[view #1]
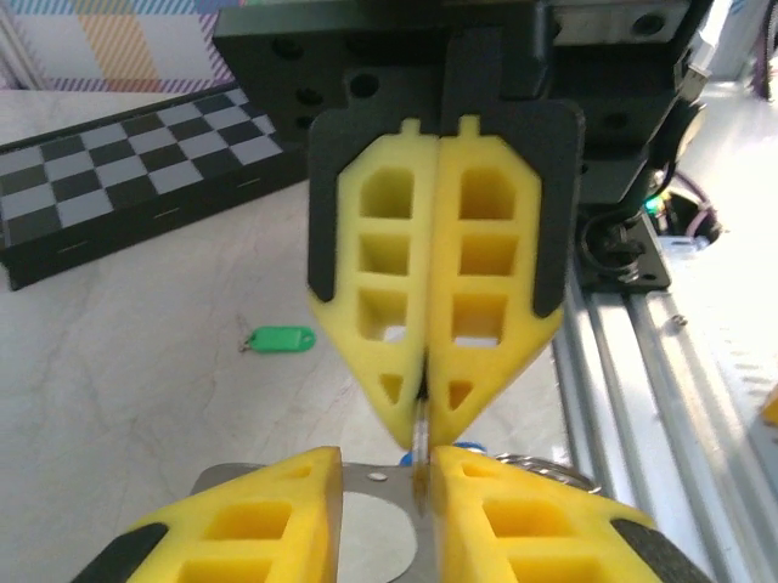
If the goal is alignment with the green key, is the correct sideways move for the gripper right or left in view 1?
left
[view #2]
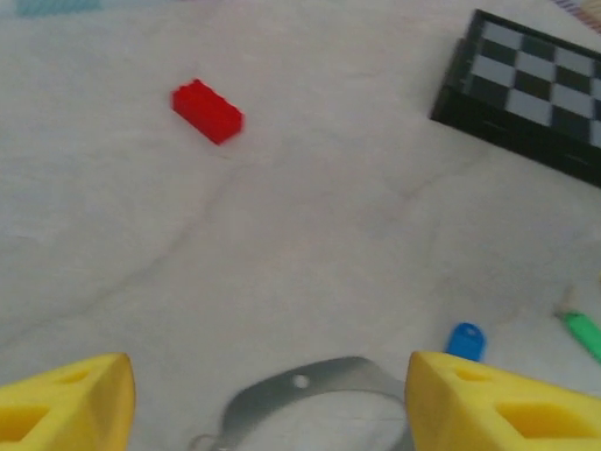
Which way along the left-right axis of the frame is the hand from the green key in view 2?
left
